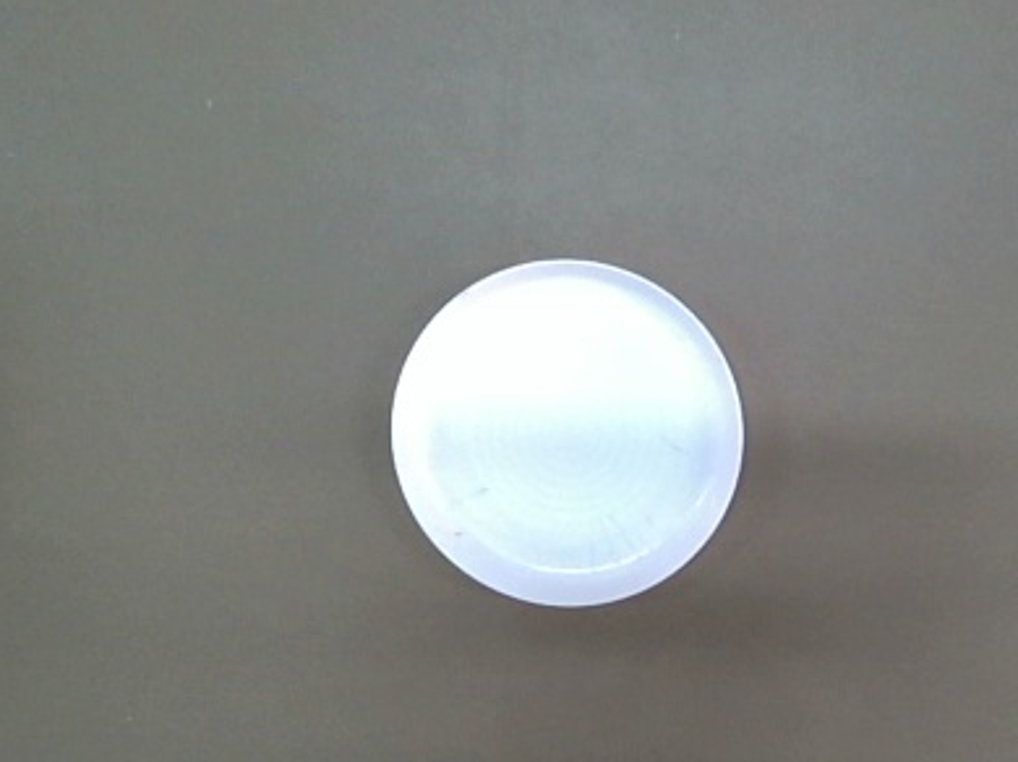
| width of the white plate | 19 centimeters |
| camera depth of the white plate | 54 centimeters |
